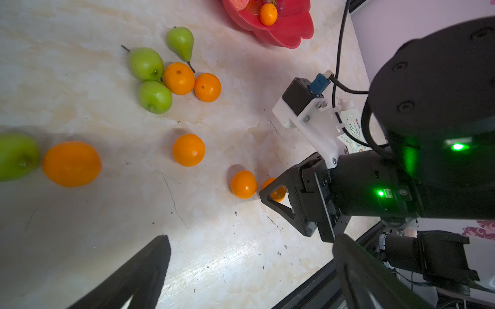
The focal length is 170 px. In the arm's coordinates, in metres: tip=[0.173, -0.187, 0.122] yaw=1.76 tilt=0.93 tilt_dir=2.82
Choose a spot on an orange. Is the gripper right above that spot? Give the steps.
Orange: at (71, 161)
Where the gripper would land: (188, 227)
Gap right in the picture ≈ -0.097 m
Gap up in the picture ≈ 0.049 m
Picture right, in the arm's axes = (cos(yaw), sin(yaw)) = (cos(1.76), sin(1.76)) = (-0.188, 0.982)
Picture up, in the arm's axes = (-sin(yaw), cos(yaw)) = (-0.982, -0.188)
Move = gap right × picture right + gap up × picture up = -0.097 × (-0.188, 0.982) + 0.049 × (-0.982, -0.188) = (-0.030, -0.104) m
New position = tip + move = (0.173, -0.187) + (-0.030, -0.104) = (0.143, -0.291) m
Length of the move = √((-0.030)² + (-0.104)²) = 0.108 m
Lined up (within 0.02 m)? 0.108 ≥ 0.02, so no
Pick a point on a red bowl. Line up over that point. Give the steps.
Red bowl: at (293, 28)
Where the gripper would land: (188, 227)
Gap right in the picture ≈ 0.158 m
Gap up in the picture ≈ 0.333 m
Picture right, in the arm's axes = (cos(yaw), sin(yaw)) = (cos(1.76), sin(1.76)) = (-0.188, 0.982)
Picture up, in the arm's axes = (-sin(yaw), cos(yaw)) = (-0.982, -0.188)
Move = gap right × picture right + gap up × picture up = 0.158 × (-0.188, 0.982) + 0.333 × (-0.982, -0.188) = (-0.357, 0.093) m
New position = tip + move = (0.173, -0.187) + (-0.357, 0.093) = (-0.184, -0.094) m
Length of the move = √((-0.357)² + 0.093²) = 0.369 m
Lined up before the move (within 0.02 m)? 0.369 ≥ 0.02, so no
